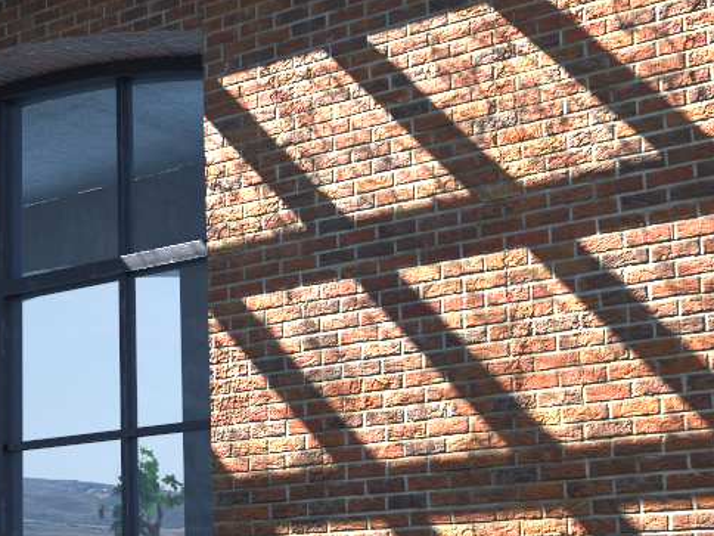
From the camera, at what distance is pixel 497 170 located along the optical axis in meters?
4.89

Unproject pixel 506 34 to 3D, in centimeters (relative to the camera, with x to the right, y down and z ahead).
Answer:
(57, -88, 496)

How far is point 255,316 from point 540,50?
5.24 feet

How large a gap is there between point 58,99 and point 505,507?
3.63 metres

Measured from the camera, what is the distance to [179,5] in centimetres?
601

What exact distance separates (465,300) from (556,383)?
1.64 ft

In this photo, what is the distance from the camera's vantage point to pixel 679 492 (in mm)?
4279

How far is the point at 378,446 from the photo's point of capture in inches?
197

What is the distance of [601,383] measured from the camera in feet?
14.8

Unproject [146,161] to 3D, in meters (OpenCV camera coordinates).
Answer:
(-1.03, -0.52, 6.63)

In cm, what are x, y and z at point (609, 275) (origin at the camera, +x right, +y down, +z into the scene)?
(89, 2, 455)

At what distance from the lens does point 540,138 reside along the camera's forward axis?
15.8 ft

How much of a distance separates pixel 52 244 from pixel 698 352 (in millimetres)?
3783

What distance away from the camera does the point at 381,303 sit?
510 cm

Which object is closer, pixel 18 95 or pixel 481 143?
pixel 481 143

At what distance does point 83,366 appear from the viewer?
667cm

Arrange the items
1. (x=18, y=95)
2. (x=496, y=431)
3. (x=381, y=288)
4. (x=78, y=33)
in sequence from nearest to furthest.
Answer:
(x=496, y=431)
(x=381, y=288)
(x=78, y=33)
(x=18, y=95)

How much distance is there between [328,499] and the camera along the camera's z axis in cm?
510

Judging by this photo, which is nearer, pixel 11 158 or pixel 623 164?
pixel 623 164

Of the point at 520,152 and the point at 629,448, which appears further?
the point at 520,152

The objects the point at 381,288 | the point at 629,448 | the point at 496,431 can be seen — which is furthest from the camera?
the point at 381,288

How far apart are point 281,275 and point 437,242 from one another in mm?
753

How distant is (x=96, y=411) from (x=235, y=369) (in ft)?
4.52
